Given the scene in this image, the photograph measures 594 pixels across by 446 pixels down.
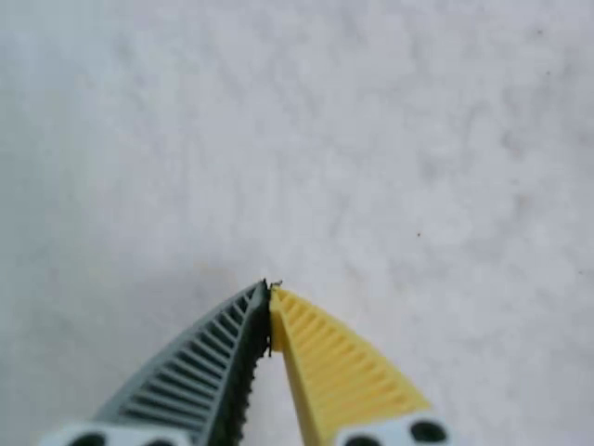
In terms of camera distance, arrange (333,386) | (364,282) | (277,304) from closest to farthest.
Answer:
1. (333,386)
2. (277,304)
3. (364,282)

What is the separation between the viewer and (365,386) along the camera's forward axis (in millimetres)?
89

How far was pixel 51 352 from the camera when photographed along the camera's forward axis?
0.452 feet

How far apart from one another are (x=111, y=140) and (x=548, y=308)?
0.161 meters

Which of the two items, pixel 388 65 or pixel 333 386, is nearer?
pixel 333 386

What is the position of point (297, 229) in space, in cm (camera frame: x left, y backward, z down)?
(0.0, -14.5, 0.1)

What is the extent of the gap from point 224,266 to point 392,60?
0.097 m

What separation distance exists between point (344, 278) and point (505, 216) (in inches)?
2.36

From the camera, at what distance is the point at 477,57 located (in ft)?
0.513

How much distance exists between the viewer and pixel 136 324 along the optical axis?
139 millimetres

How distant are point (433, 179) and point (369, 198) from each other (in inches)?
0.94

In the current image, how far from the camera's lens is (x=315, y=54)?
157 mm

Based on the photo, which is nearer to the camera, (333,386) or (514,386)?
(333,386)

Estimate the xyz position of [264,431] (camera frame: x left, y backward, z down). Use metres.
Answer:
(0.011, -0.134, 0.066)

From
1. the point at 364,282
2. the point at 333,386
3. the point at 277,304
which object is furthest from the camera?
the point at 364,282

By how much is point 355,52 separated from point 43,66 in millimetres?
116

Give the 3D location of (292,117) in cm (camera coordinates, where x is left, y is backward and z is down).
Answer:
(0.2, -15.2, -3.9)

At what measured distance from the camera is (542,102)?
0.153 m

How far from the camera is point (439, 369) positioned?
137 millimetres

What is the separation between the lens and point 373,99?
0.154 m

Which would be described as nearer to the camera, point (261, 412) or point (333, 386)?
point (333, 386)

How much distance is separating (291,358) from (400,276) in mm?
57

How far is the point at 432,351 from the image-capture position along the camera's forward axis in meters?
0.138
